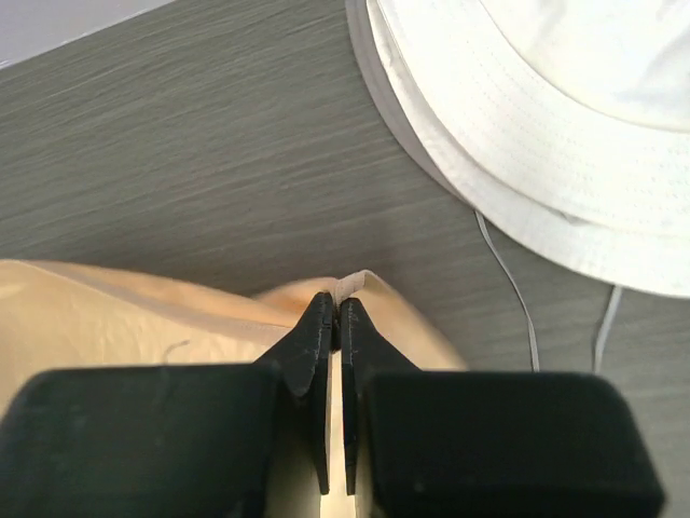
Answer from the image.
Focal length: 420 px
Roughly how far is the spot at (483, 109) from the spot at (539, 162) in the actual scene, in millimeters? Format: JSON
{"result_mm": 42}
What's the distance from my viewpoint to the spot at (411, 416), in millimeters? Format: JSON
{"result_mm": 36}
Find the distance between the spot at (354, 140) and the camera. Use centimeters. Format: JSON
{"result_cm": 27.7}
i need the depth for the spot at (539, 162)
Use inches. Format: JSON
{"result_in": 9.0}
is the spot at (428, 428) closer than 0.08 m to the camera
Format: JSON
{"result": true}
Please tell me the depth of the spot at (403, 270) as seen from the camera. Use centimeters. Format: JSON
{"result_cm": 26.0}
